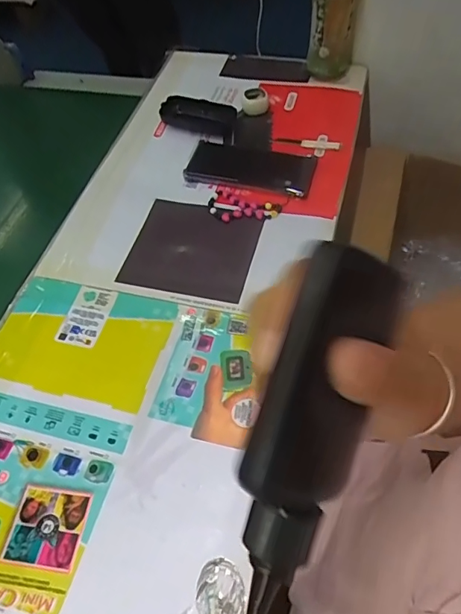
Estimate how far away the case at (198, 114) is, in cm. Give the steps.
Opposite edges: (160, 107), (235, 123)
Physical span ≈ 11.2 cm
Apparent span = √((235 - 160)² + (123 - 107)²) = 77 px
Focal length ≈ 480 px
Depth = focal length · physical span / apparent span = 480 · 11.2 / 77 = 69.8 cm
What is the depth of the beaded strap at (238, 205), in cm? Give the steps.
Opposite edges: (210, 199), (276, 217)
Physical span ≈ 8.5 cm
Apparent span = √((276 - 210)² + (217 - 199)²) = 68 px
Depth = focal length · physical span / apparent span = 480 · 8.5 / 68 = 60.0 cm
